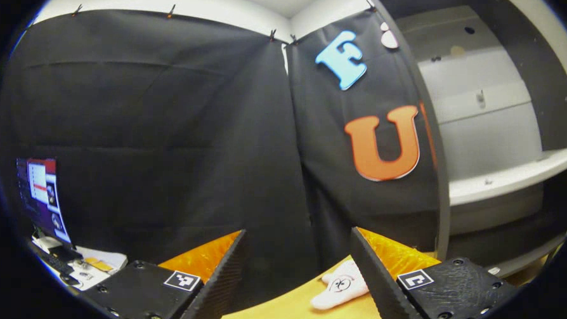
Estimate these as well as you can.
| the white plush toy located at (342, 290) to pixel (444, 33) dist | 876 mm |
| pixel (306, 115) to pixel (211, 113) dist | 427 mm |
| pixel (262, 222) to pixel (464, 175) dist | 723 mm |
| pixel (236, 146) to pixel (348, 47) dist | 737 mm |
| which nearer the white plush toy located at (342, 290) vs pixel (348, 47) | the white plush toy located at (342, 290) |
| pixel (236, 146) depth from viewpoint | 770 mm |
| closest to lens, pixel (306, 115) or pixel (211, 113) | pixel (211, 113) |
| depth of pixel (464, 175) | 383 mm |
